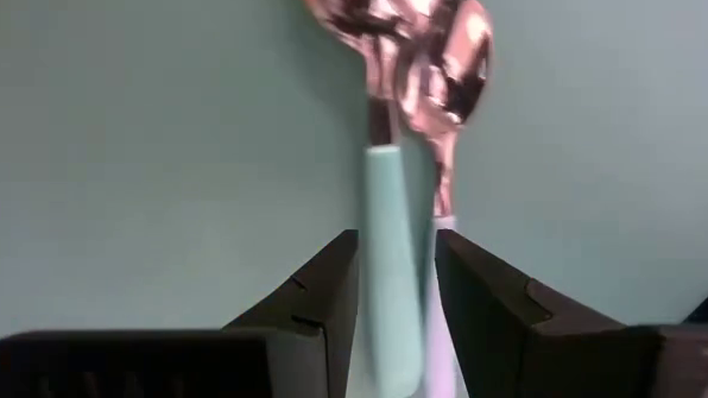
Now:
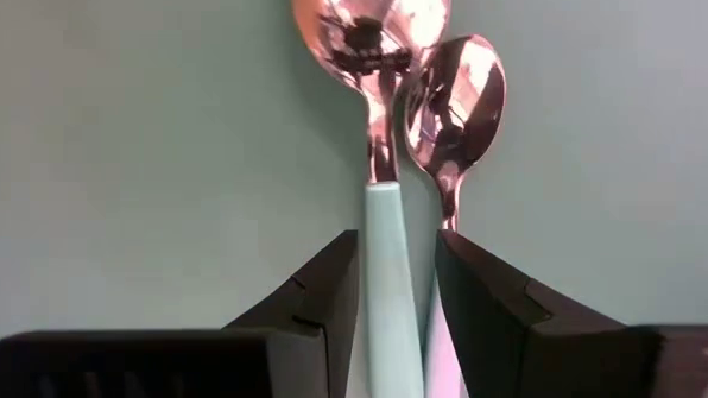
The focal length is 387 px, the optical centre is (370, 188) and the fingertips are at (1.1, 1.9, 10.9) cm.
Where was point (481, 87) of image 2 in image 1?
[473, 50]
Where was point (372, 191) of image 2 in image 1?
[371, 155]
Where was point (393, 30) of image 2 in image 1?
out of view
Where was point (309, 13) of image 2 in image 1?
out of view
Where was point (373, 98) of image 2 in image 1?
[372, 59]
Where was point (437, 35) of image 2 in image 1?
out of view
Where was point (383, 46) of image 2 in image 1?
[382, 8]
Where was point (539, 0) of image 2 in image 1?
out of view
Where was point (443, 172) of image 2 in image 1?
[437, 134]
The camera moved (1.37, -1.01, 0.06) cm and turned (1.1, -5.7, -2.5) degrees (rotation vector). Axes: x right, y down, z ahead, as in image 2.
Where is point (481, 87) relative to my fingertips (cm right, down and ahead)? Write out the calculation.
In image 1: (473, 50)
Lens distortion: small
Without the rotation = (473, 50) rotated by (-1.1, 5.7, 2.5) degrees = (521, 60)
Disparity in x = 521 − 481 = 40 px
Pixels from centre = 521 − 370 = 151 px
Depth = (focal length × move right − pixels from centre × move ahead) / disparity = (387 × 1.37 − 151 × 0.06) / 40 = (530.19 − 9.06) / 40 = 521.13 / 40 = 13.0 cm
Right of the camera = (x − centre x) × depth / focal length = (481 − 370) × 13.0 / 387 = 3.7 cm
Down from the camera = (y − centre y) × depth / focal length = (87 − 188) × 13.0 / 387 = -3.4 cm
Offset = (right, down, depth) − fingertips = (3.7, -3.4, 13.0) − (1.1, 1.9, 10.9) = (2.6, -5.3, 2.1) cm
Would closing now pinch that exact spot? no
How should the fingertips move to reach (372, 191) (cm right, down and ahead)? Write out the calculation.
In image 1: (371, 155)
Lens distortion: small
Without the rotation = (371, 155) rotated by (-1.1, 5.7, 2.5) degrees = (411, 163)
Disparity in x = 411 − 372 = 39 px
Pixels from centre = 411 − 370 = 41 px
Depth = (focal length × move right − pixels from centre × move ahead) / disparity = (387 × 1.37 − 41 × 0.06) / 39 = (530.19 − 2.46) / 39 = 527.73 / 39 = 13.5 cm
Right of the camera = (x − centre x) × depth / focal length = (372 − 370) × 13.5 / 387 = 0.1 cm
Down from the camera = (y − centre y) × depth / focal length = (191 − 188) × 13.5 / 387 = 0.1 cm
Offset = (right, down, depth) − fingertips = (0.1, 0.1, 13.5) − (1.1, 1.9, 10.9) = (-1.0, -1.8, 2.6) cm
Would closing now pinch that exact spot? no
